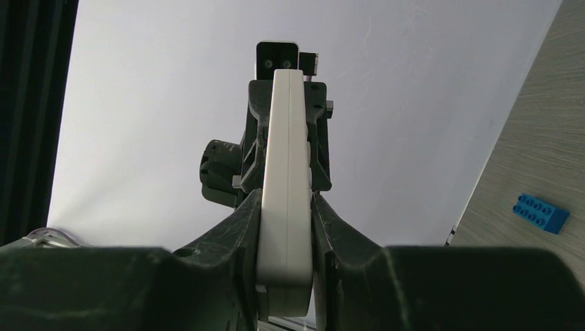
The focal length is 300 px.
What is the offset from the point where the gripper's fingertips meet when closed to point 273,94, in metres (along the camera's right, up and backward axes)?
(-0.009, 0.059, -0.027)

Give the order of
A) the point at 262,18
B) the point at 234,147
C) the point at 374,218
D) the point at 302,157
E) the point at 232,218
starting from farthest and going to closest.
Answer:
1. the point at 374,218
2. the point at 262,18
3. the point at 234,147
4. the point at 302,157
5. the point at 232,218

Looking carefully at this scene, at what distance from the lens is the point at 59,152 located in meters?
0.715

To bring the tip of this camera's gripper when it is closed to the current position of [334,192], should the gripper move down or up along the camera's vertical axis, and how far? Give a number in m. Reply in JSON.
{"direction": "down", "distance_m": 0.042}

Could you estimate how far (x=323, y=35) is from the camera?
63.0cm

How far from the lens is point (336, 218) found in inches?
4.28

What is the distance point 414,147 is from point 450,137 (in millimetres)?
79

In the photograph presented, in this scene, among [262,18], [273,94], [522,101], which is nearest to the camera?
[273,94]

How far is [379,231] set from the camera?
699 mm

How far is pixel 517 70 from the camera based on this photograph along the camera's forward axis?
60.4 cm

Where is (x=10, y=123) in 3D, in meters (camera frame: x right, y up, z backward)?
(-1.039, 0.157, -1.083)

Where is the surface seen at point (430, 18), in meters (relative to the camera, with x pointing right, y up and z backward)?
(0.281, 0.306, -0.609)

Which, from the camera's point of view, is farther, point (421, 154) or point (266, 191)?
point (421, 154)

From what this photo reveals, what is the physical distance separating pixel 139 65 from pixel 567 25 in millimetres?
809

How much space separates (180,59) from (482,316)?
72.8 cm

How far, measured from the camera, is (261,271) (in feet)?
0.317

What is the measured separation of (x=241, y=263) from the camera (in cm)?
7.5

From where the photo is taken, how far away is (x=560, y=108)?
43.2 centimetres

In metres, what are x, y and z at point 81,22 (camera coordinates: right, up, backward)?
(-0.471, 0.319, -0.654)

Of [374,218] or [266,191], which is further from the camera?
[374,218]

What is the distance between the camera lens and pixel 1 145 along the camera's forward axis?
1063 millimetres

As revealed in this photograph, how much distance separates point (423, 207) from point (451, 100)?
24.3 cm

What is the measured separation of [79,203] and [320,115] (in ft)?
2.494

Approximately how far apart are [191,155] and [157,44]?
255 mm

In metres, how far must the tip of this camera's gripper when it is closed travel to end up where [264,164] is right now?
0.053

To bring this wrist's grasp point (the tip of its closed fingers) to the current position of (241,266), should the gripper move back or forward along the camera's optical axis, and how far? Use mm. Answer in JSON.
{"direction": "back", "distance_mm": 73}
